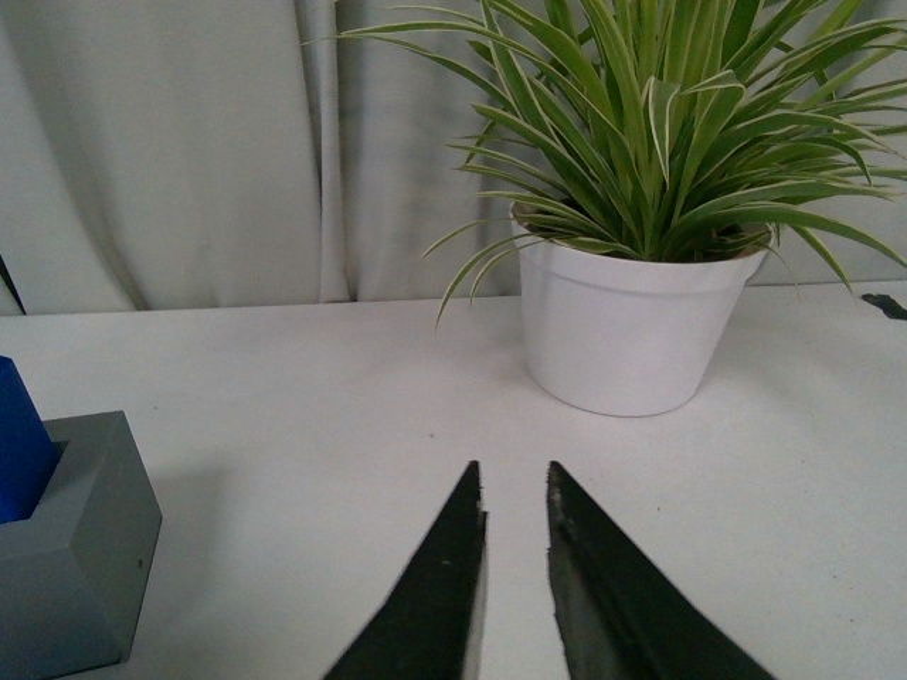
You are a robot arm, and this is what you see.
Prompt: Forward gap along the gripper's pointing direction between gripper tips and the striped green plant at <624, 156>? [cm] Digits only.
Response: 28.6

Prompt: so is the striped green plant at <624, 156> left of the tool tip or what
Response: no

